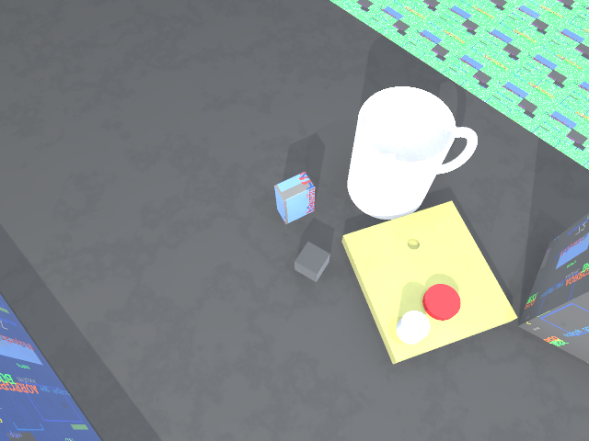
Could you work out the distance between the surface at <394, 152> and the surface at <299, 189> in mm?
About 146 mm
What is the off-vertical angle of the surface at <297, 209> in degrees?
About 0°
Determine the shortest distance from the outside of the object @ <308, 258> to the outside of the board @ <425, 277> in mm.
About 22 mm
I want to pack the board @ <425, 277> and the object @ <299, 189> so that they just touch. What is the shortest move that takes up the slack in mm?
About 48 mm
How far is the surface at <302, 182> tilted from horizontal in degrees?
About 0°
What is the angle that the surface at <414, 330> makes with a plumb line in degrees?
About 90°
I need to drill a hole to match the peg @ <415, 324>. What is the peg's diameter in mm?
About 26 mm
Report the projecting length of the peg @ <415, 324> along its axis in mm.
About 24 mm
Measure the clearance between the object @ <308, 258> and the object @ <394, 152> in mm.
About 73 mm
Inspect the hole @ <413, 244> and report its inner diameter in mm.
About 13 mm
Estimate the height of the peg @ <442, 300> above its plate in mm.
About 9 mm
